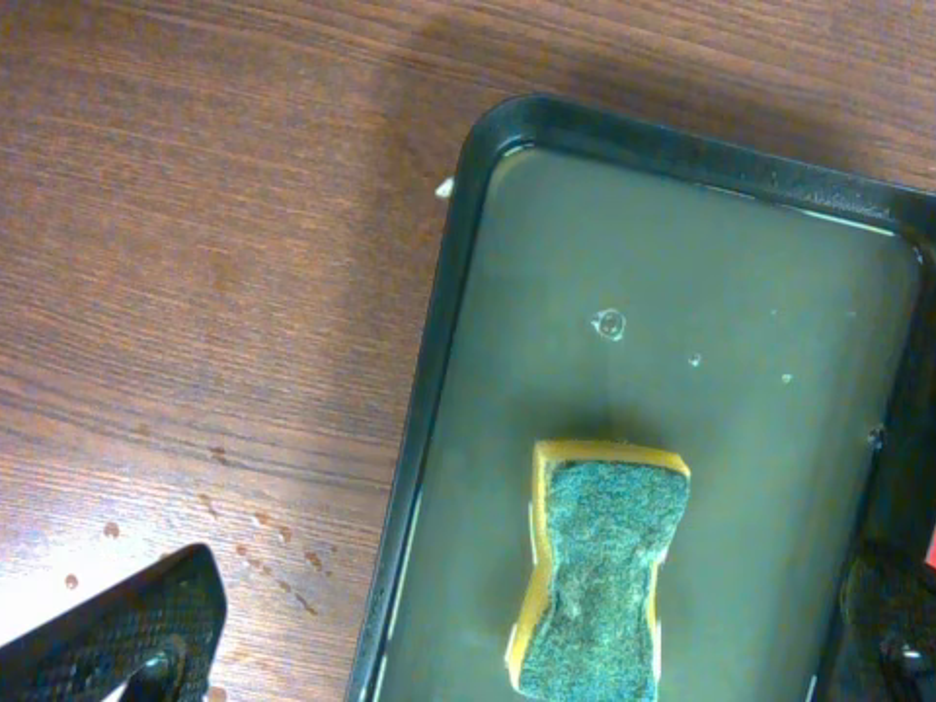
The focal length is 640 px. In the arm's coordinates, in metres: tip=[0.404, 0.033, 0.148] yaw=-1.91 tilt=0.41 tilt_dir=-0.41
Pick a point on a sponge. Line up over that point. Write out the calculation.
Sponge: pixel (607, 486)
Spot straight below the gripper: (524, 419)
Offset right in the image ~ 0.029 m
Offset up in the image ~ -0.019 m
Image right, in the arm's axes = (cos(yaw), sin(yaw)) = (cos(-1.91), sin(-1.91)) = (-0.333, -0.943)
Image up, in the arm's axes = (-sin(yaw), cos(yaw)) = (0.943, -0.333)
Move = offset right * image right + offset up * image up = 0.029 * (-0.333, -0.943) + (-0.019) * (0.943, -0.333) = (-0.028, -0.021) m
Goal = tip + move = (0.404, 0.033) + (-0.028, -0.021) = (0.376, 0.012) m
Distance to move = sqrt((-0.028)**2 + (-0.021)**2) = 0.035 m
Lined up before the move (within 0.02 m)? 0.035 >= 0.02, so no
